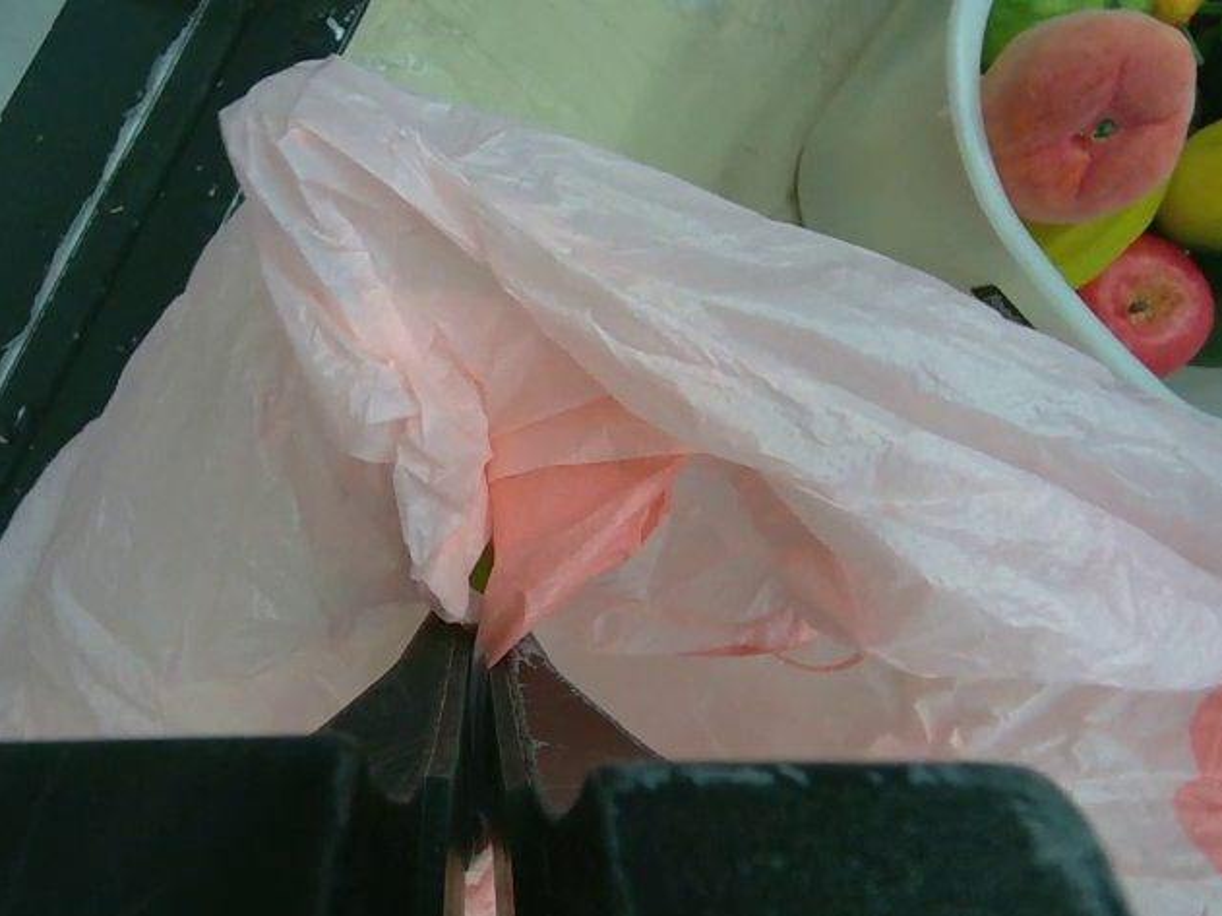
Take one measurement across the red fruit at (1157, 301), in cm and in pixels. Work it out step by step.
Actual size: about 5.9 cm
Opposite edges: (1116, 260), (1202, 346)
Apparent size = sqrt((1202 - 1116)^2 + (346 - 260)^2) = 122 px
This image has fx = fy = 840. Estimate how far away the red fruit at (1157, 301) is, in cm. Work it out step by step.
Depth = focal length * actual size / apparent size = 840 * 5.9 / 122 = 40.6 cm
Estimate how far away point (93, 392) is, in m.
0.372
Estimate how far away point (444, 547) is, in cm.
12.8
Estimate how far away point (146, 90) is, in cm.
37.5
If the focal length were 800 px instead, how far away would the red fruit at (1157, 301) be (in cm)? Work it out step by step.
Depth = focal length * actual size / apparent size = 800 * 5.9 / 122 = 38.7 cm
